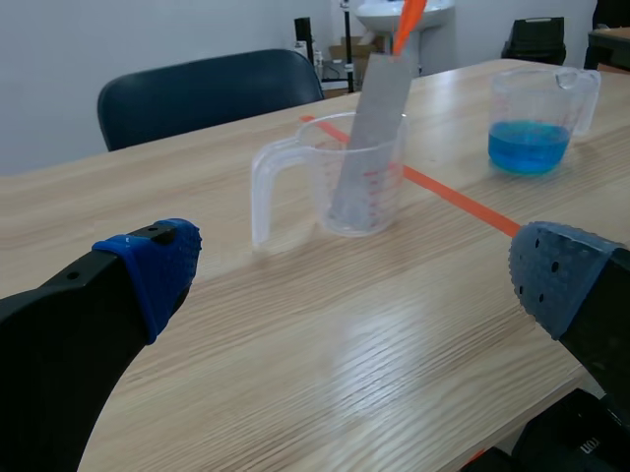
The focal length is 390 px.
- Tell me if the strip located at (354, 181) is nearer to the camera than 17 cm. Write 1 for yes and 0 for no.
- 0
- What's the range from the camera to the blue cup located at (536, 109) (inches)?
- About 14.4 in from the camera.
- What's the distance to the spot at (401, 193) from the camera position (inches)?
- About 15.6 in from the camera.
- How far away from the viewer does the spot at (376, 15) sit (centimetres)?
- The depth is 212.0 cm.
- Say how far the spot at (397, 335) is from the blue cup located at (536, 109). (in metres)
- My estimate is 0.273 m.
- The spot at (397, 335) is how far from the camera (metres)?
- Roughly 0.244 m.
